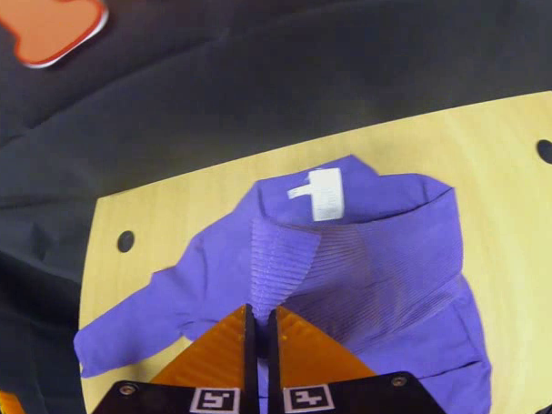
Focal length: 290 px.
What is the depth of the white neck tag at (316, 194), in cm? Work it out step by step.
Physical span: about 8.6 cm
Edge pixels: (289, 197), (343, 193)
Span in pixels = sqrt((343 - 289)^2 + (197 - 193)^2) = 54 px
Distance = focal length * physical span / span in pixels = 290 * 8.6 / 54 = 46.2 cm
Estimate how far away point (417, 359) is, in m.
0.253
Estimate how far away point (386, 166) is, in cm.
44.1
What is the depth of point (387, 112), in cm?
43.0
